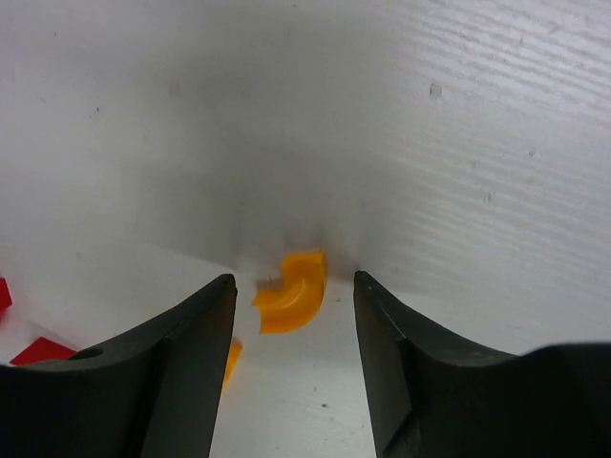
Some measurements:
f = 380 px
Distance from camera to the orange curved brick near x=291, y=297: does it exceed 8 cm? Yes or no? Yes.
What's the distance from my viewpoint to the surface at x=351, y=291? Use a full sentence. The surface at x=351, y=291 lies at roughly 15.5 cm from the camera.
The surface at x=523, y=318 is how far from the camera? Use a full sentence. The image puts the surface at x=523, y=318 at a depth of 14.8 cm.
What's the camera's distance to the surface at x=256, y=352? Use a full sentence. In camera coordinates, the surface at x=256, y=352 has a depth of 17.7 cm.
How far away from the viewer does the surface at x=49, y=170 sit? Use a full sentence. The distance from the camera to the surface at x=49, y=170 comes out to 15.5 cm.
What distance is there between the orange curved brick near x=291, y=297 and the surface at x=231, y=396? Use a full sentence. Taking depth into account, the orange curved brick near x=291, y=297 and the surface at x=231, y=396 are 7.6 cm apart.
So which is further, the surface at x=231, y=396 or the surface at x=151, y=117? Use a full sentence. Of the surface at x=231, y=396 and the surface at x=151, y=117, the more distant from the viewpoint is the surface at x=231, y=396.
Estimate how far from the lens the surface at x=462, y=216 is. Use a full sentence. The depth of the surface at x=462, y=216 is 13.5 cm.
